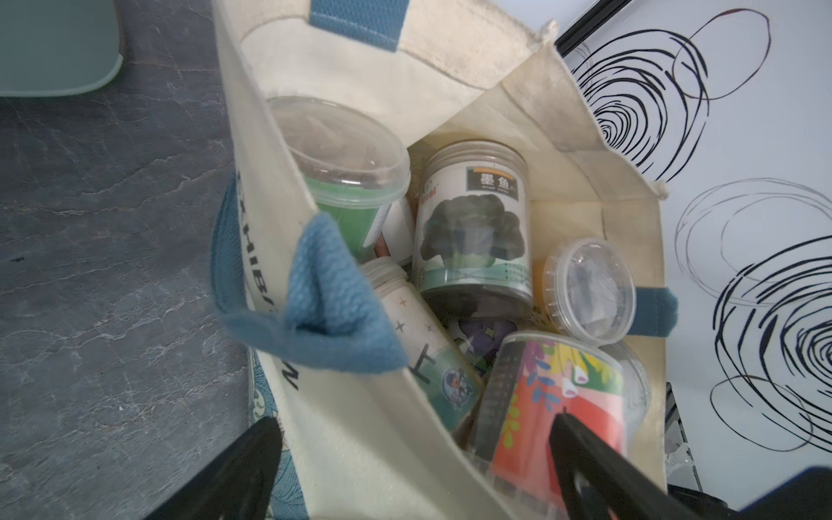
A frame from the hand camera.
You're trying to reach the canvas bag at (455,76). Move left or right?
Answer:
Right.
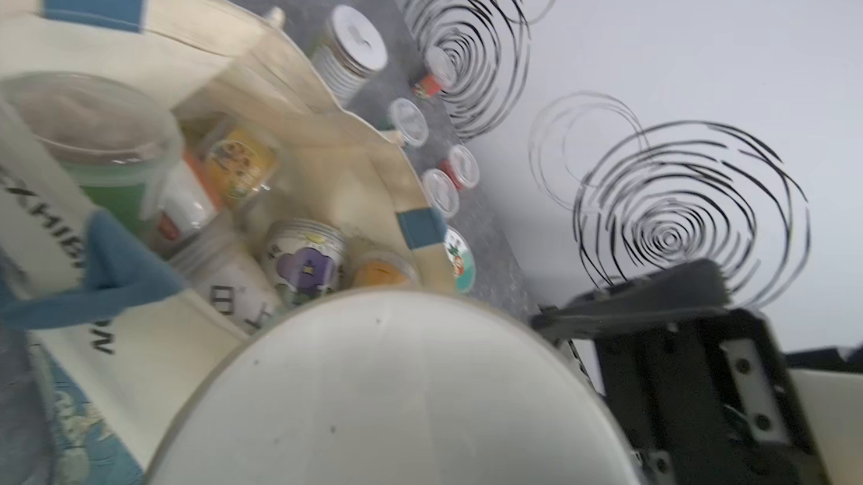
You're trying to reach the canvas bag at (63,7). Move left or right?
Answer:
Left.
